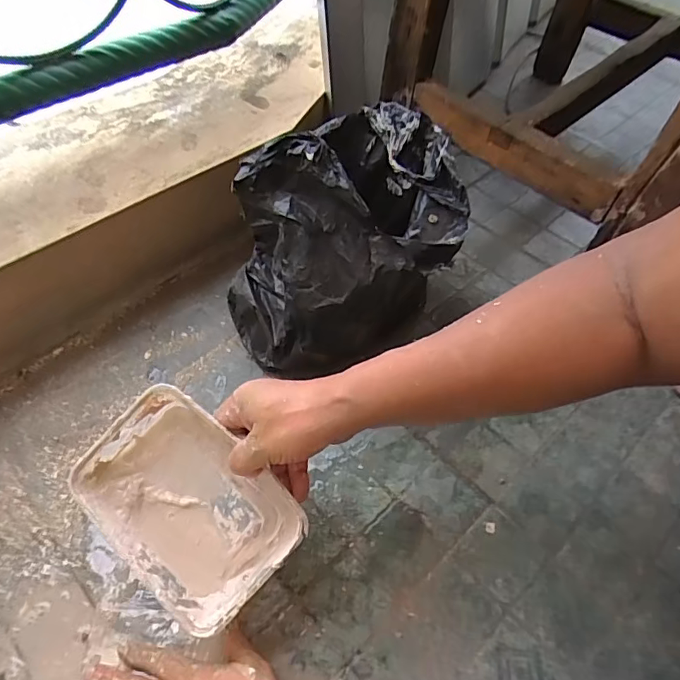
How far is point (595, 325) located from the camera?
1.041 feet

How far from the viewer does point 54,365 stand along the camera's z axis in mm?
554

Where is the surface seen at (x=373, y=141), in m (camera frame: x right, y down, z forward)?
(0.038, -0.229, 0.585)

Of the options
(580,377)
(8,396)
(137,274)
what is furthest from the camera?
(137,274)

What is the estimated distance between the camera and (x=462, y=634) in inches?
16.52

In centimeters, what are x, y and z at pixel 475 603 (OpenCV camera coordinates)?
(11.8, 23.0, 43.6)

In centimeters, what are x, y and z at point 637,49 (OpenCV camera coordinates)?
(45.9, -44.9, 80.3)

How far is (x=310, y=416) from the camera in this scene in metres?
0.33

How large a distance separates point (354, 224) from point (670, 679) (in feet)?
1.51

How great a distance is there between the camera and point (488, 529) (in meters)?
0.48

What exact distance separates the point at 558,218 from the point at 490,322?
1.716ft

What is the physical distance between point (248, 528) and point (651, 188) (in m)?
0.52

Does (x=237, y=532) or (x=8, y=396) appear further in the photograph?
(x=8, y=396)

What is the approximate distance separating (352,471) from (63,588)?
0.911 ft

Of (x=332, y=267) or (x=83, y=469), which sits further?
(x=332, y=267)

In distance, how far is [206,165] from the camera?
1.885 ft

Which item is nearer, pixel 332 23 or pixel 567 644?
pixel 567 644

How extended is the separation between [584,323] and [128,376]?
45.9 centimetres

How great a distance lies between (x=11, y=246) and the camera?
18.73 inches

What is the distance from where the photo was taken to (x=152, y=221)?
1.989ft

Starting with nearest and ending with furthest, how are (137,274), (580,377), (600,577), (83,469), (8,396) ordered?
(580,377)
(83,469)
(600,577)
(8,396)
(137,274)

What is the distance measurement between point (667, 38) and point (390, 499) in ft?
2.83

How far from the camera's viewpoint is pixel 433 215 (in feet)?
1.71
